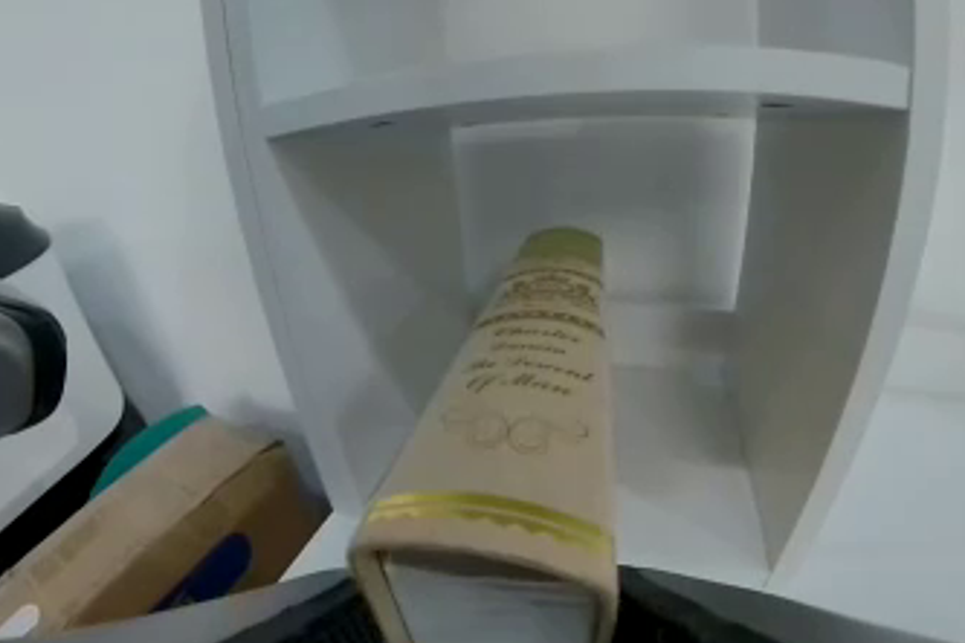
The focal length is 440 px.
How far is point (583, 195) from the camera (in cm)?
36.8
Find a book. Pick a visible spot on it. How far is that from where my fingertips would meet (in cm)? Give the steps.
Where the fingertips would meet: at (478, 559), depth ≈ 10.7 cm
Book: at (485, 545), depth ≈ 6.2 cm
Ahead = object depth − fingertip depth = 6.2 − 10.7 = -4.5 cm
Right of the fingertips ≈ 0.4 cm
Down from the fingertips ≈ -2.5 cm
Distance = √(ahead² + right² + down²) = √((-4.5)² + 0.4² + (-2.5)²) = 5.2 cm
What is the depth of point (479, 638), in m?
0.072
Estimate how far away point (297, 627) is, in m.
0.061
